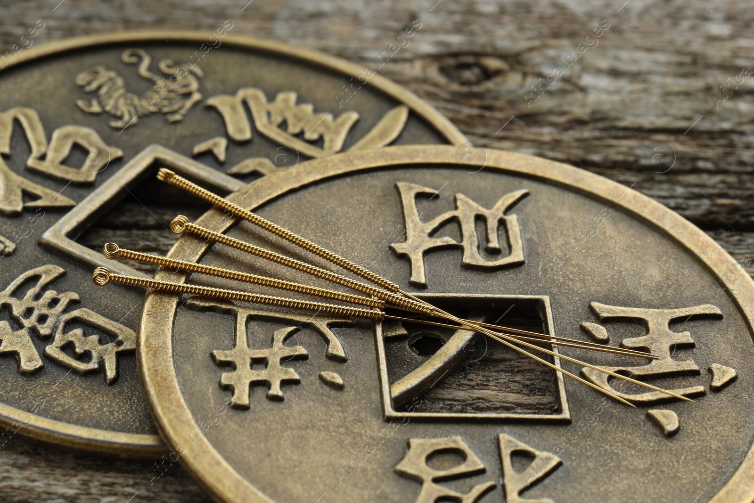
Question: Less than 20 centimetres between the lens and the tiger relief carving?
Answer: Yep.

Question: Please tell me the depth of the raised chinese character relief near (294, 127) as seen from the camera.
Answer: 12 centimetres.

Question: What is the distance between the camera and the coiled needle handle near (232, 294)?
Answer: 10 centimetres.

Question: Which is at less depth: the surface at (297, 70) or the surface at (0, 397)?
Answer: The surface at (0, 397).

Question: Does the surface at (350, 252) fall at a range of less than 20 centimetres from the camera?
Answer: Yep.

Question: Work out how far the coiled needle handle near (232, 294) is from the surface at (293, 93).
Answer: 3 centimetres.

